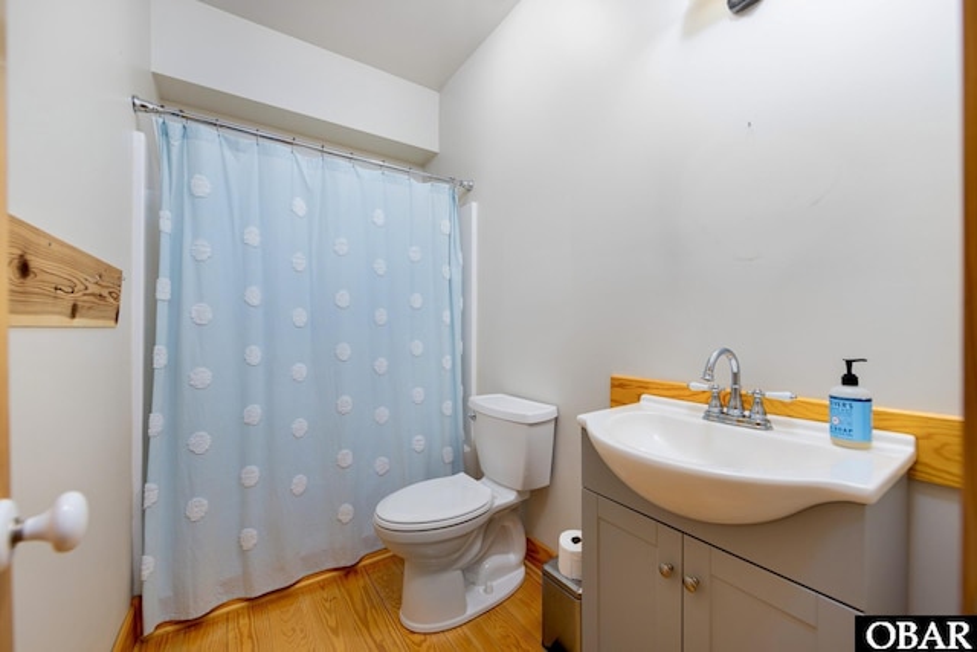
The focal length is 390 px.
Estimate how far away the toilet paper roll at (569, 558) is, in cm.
121.5
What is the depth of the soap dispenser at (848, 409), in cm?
80.4
